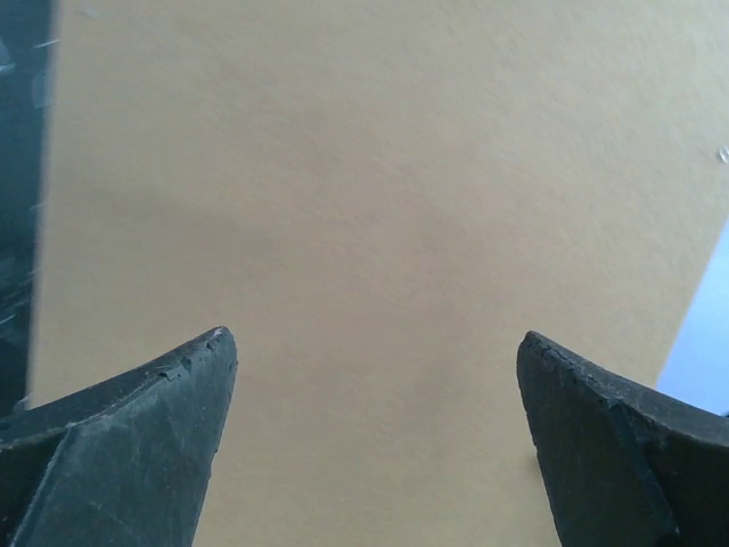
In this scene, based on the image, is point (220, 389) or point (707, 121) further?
point (707, 121)

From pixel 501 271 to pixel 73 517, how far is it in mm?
188

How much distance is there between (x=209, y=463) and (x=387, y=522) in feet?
0.553

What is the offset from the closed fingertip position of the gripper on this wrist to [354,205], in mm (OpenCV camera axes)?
(-7, -49, 67)

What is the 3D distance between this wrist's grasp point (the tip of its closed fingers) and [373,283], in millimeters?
78

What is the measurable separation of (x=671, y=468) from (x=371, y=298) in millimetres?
165

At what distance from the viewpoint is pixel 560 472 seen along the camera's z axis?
111 millimetres

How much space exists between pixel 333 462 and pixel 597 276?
158mm

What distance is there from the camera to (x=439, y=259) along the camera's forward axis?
223 millimetres

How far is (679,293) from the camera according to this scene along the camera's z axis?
21.8 cm

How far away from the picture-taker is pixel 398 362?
23.6 cm

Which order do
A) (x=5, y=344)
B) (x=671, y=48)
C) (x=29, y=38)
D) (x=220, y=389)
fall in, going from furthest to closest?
(x=29, y=38) → (x=5, y=344) → (x=671, y=48) → (x=220, y=389)

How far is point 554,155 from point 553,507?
0.486 feet

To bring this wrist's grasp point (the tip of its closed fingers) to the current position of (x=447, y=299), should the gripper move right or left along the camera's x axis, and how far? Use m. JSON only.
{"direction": "right", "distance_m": 0.035}

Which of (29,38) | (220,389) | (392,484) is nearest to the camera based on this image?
(220,389)

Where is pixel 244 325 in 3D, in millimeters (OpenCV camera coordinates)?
(-55, 24, 227)

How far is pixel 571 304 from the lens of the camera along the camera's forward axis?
0.225 m

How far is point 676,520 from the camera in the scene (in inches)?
2.63

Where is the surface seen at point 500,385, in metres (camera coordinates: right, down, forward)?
(0.067, 0.055, 0.238)

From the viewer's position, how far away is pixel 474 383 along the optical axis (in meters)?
0.239

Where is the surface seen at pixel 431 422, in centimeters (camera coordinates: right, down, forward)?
(3.4, 7.5, 24.5)

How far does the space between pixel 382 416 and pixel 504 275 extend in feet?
0.301

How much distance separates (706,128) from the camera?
0.667 feet

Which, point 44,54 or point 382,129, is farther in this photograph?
point 44,54

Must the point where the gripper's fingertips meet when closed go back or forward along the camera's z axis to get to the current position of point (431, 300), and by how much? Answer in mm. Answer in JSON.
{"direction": "forward", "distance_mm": 79}

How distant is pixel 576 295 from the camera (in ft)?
0.733
